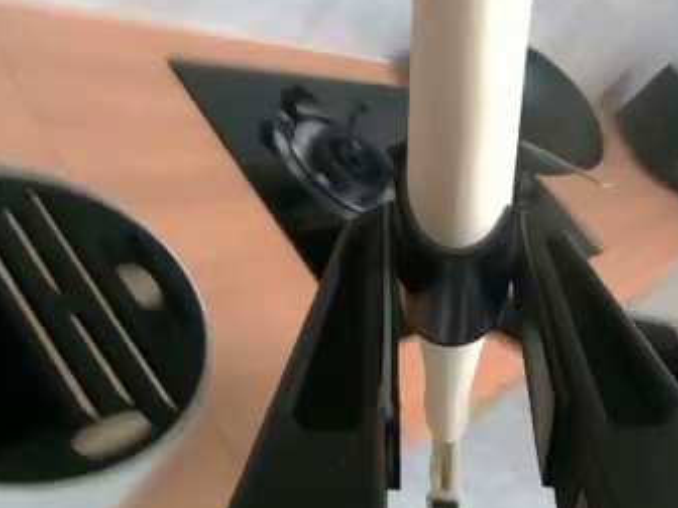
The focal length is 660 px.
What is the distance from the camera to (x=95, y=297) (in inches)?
10.64

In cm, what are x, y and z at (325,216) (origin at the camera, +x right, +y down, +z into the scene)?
(-1.4, -4.3, 76.7)

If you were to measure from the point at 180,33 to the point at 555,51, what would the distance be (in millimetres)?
956

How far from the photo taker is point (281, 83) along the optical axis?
915mm

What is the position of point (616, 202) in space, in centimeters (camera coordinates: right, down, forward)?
(60.5, -11.3, 138.2)

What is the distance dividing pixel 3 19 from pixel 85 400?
572 millimetres

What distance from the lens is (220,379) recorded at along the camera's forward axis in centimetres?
52.9

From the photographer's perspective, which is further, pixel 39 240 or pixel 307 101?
pixel 307 101

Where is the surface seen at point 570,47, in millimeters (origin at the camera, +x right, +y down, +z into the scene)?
(545, -489, 1506)

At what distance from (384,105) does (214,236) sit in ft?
1.606

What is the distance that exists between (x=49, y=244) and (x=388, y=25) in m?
0.924

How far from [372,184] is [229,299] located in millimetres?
309

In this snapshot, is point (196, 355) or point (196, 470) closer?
point (196, 355)

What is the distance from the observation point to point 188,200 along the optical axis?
2.143 ft

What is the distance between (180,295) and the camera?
29.4 cm

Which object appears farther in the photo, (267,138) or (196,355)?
(267,138)

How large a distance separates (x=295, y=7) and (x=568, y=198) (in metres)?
0.607

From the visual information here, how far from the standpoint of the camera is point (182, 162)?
686 mm

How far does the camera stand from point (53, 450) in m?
0.216

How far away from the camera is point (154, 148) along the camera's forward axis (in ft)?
2.224

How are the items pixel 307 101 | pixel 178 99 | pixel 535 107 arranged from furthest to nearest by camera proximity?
pixel 535 107, pixel 307 101, pixel 178 99

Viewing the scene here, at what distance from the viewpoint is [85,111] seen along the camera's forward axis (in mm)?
652

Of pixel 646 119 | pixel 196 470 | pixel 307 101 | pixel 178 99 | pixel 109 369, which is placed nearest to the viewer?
pixel 109 369
